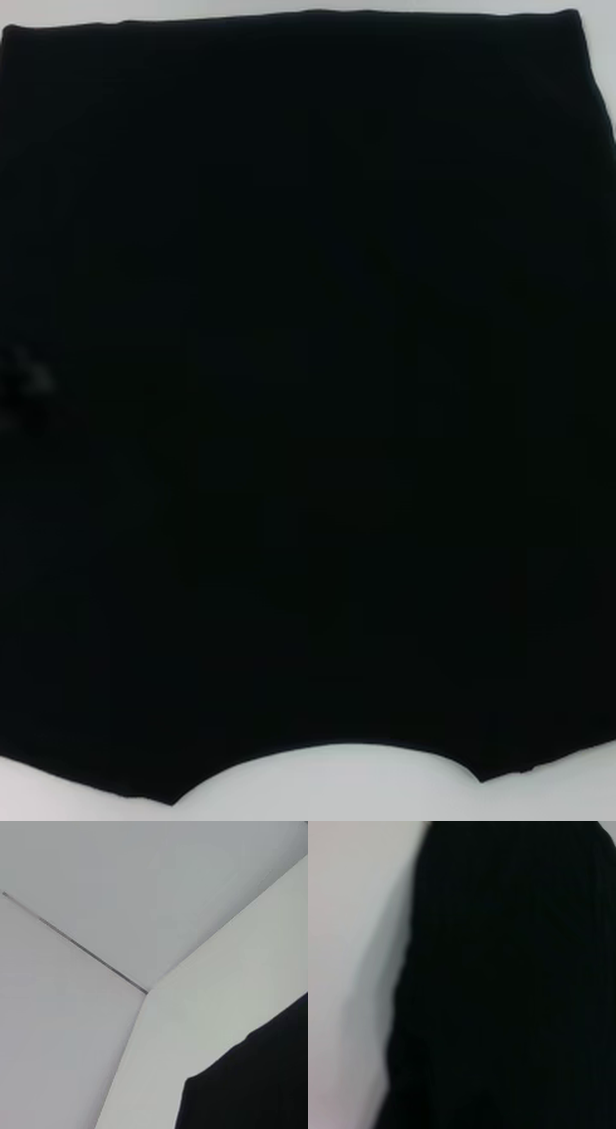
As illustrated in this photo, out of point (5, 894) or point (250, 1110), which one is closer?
point (250, 1110)

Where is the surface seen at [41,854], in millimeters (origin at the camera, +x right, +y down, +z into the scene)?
(-162, -175, 1136)

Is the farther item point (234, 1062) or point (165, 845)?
point (165, 845)

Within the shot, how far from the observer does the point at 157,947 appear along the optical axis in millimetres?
1191

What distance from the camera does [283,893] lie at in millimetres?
997

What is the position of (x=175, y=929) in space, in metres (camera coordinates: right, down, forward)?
(0.033, -0.069, 1.166)

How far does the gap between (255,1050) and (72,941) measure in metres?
0.522

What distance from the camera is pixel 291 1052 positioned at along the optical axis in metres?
0.700

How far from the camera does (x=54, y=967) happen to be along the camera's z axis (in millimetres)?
1183

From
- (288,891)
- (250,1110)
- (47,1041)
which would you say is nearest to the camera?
(250,1110)

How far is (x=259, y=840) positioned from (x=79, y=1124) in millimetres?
472

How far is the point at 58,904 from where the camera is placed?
3.876 ft

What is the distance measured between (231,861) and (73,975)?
30.7 centimetres

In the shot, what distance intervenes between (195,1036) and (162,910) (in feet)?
0.868

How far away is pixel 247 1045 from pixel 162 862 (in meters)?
0.398

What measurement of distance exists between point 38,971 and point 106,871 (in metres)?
0.182

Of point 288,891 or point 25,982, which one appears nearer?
point 288,891

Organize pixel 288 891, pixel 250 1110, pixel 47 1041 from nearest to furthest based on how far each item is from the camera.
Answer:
pixel 250 1110 < pixel 288 891 < pixel 47 1041

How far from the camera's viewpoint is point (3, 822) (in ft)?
3.676

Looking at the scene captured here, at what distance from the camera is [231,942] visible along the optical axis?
105.3 centimetres

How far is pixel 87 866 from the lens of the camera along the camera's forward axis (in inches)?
44.54

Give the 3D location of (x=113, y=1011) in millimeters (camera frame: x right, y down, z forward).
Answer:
(-63, 58, 1202)

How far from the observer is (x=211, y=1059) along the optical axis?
2.851 feet
